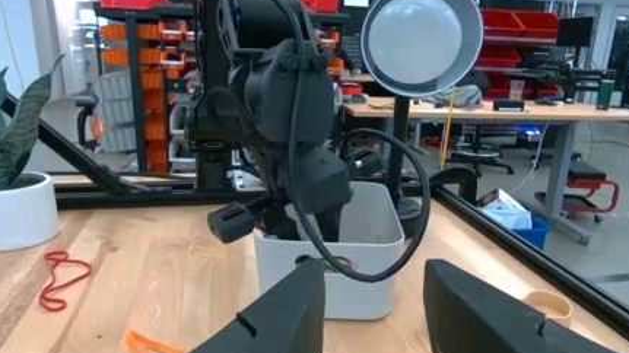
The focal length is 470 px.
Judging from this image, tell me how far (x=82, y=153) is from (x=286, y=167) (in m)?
0.45

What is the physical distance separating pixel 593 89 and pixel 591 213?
0.84 metres

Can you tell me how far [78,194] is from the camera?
0.71 m

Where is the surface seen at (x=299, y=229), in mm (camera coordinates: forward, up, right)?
(446, -51, -14)

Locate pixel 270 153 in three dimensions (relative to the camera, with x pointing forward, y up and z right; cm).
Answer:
(40.5, 1.9, -3.7)

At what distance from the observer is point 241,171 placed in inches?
31.48

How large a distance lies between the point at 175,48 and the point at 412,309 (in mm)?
2385

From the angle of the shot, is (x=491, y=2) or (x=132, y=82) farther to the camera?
(x=491, y=2)

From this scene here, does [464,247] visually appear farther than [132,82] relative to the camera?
No

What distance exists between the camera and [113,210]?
703 millimetres

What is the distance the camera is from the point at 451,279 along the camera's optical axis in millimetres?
91

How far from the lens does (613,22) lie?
5089 millimetres

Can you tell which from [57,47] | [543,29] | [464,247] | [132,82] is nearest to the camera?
[464,247]

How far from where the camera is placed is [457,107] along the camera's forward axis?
8.628 ft

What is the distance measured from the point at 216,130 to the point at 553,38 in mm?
4131

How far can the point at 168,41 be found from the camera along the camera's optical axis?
2530 mm

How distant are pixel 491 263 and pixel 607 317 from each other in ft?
0.48

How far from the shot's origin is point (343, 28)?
2367 mm

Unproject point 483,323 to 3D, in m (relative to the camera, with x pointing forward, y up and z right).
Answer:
(0.073, -0.023, 0.027)

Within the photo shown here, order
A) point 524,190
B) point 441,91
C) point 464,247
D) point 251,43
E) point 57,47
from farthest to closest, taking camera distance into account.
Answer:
point 57,47
point 524,190
point 464,247
point 441,91
point 251,43

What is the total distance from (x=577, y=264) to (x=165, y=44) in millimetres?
2494

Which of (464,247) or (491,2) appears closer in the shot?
(464,247)

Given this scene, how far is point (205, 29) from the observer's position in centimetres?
63.3
